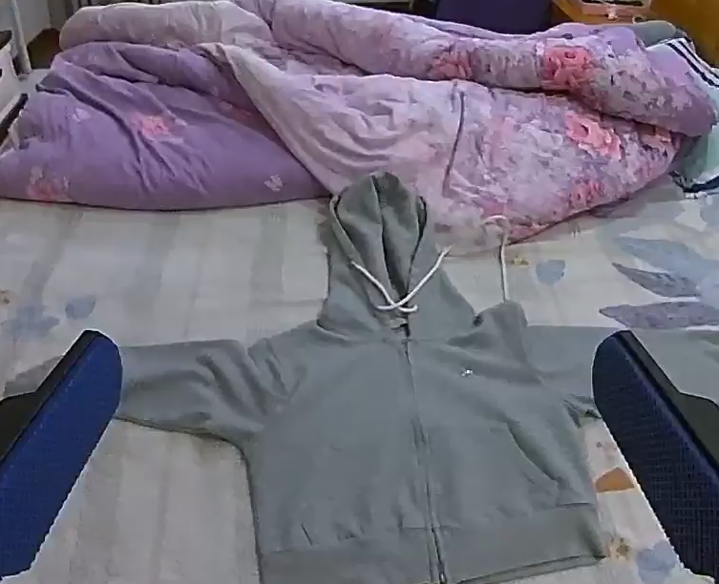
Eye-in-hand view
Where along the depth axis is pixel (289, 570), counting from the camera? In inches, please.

24 in.

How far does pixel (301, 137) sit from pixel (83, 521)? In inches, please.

30 in.

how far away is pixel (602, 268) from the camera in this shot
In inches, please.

38 in.

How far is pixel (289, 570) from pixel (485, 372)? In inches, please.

15 in.

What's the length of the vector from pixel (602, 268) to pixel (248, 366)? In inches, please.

24 in.

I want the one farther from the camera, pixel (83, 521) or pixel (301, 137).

Pixel (301, 137).

